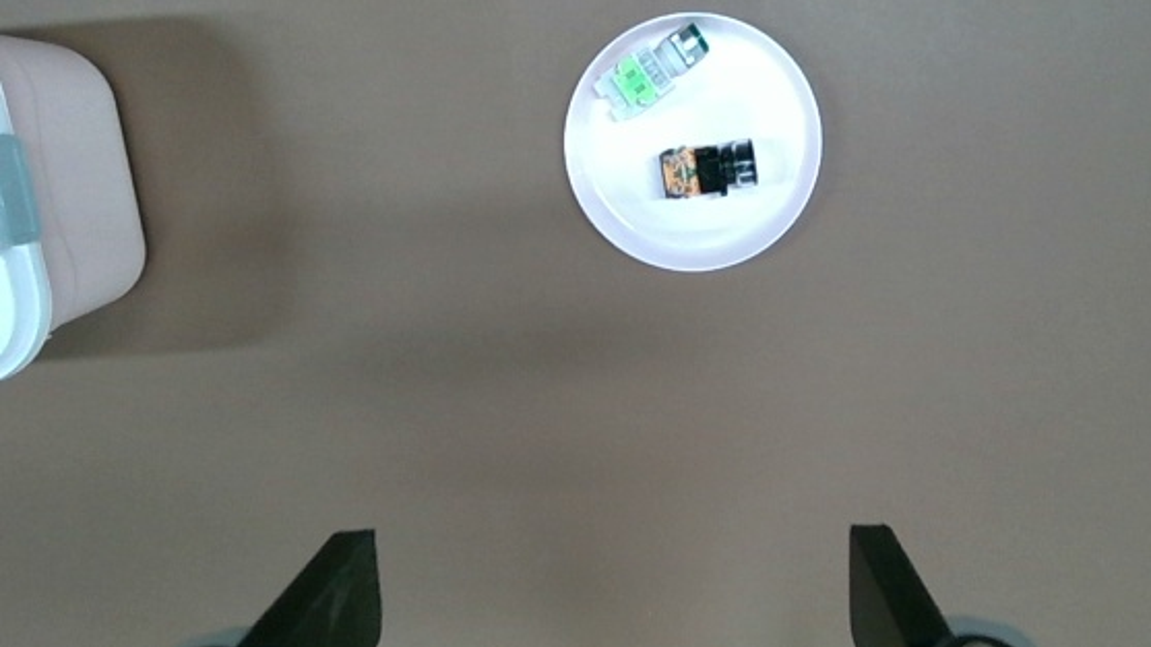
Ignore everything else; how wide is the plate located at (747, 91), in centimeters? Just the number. 18.5
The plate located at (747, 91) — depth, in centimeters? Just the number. 57.9
